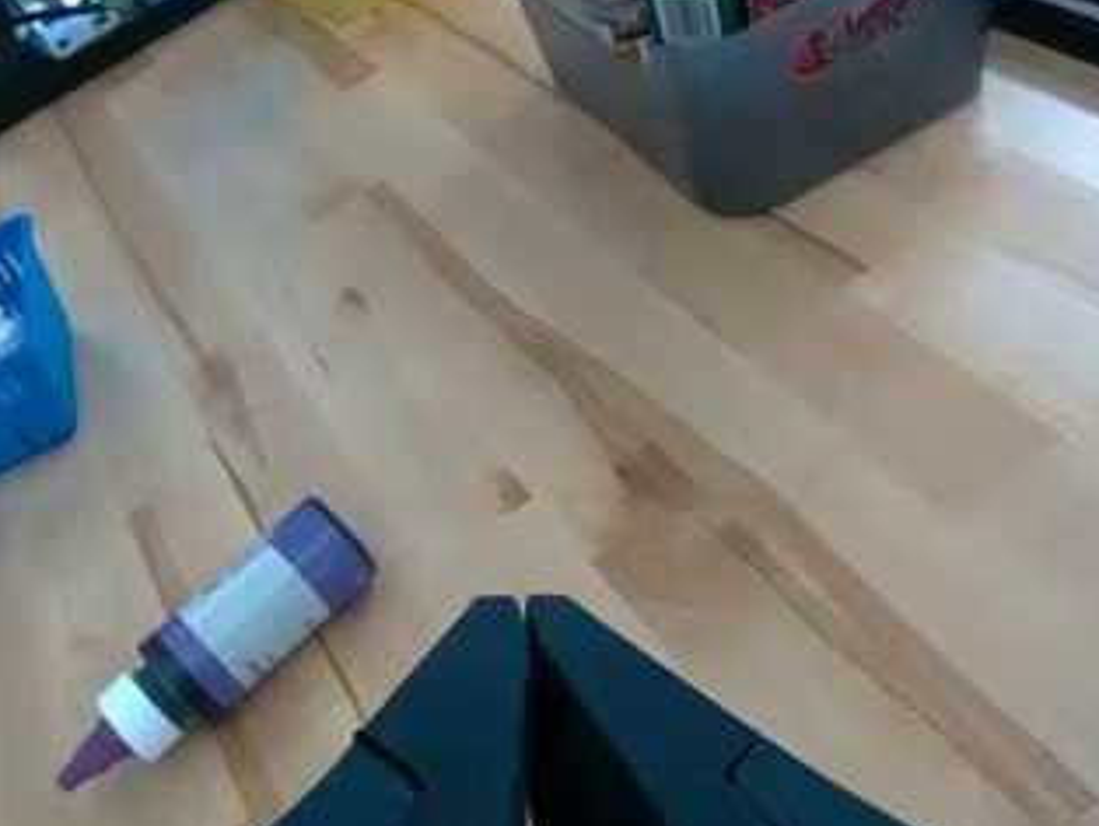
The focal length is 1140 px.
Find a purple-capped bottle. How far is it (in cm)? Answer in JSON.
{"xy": [295, 579], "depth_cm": 36.1}
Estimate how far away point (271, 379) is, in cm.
47.8
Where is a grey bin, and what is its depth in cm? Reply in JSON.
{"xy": [747, 124], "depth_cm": 40.3}
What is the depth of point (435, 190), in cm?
52.6
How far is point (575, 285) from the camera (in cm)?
44.8
